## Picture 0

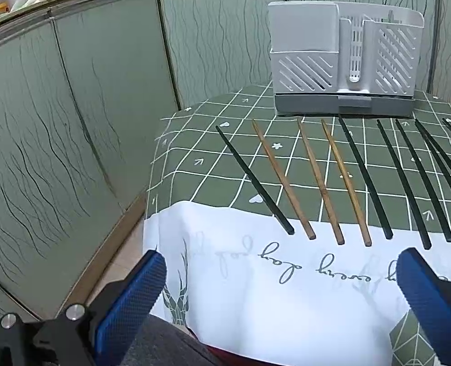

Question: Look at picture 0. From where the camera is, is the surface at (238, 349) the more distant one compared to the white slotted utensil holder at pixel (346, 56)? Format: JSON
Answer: {"value": false}

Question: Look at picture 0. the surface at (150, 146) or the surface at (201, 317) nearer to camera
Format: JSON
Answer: {"value": "surface at (201, 317)"}

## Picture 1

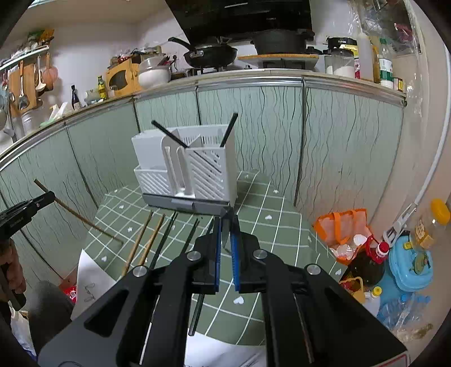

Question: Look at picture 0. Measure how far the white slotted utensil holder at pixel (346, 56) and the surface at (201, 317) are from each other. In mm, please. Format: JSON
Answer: {"value_mm": 398}

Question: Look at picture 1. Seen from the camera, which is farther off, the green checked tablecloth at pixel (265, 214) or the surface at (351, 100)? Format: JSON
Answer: {"value": "surface at (351, 100)"}

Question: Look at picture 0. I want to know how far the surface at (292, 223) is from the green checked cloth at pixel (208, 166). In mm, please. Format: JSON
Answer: {"value_mm": 146}

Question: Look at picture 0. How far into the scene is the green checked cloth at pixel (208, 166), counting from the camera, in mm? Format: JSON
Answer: {"value_mm": 372}

